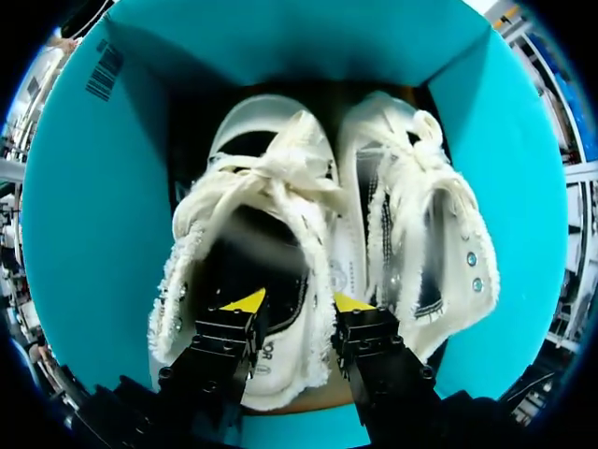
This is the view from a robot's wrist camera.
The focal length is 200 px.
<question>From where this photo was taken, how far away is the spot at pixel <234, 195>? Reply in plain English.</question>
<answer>From the lens, the spot at pixel <234, 195> is about 8.5cm away.</answer>
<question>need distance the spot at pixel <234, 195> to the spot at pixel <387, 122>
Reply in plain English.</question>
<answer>The Euclidean distance from the spot at pixel <234, 195> to the spot at pixel <387, 122> measures 11.2cm.</answer>
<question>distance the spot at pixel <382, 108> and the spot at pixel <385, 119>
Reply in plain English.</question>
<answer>Measured in 3D, the distance from the spot at pixel <382, 108> to the spot at pixel <385, 119> is 1.0cm.</answer>
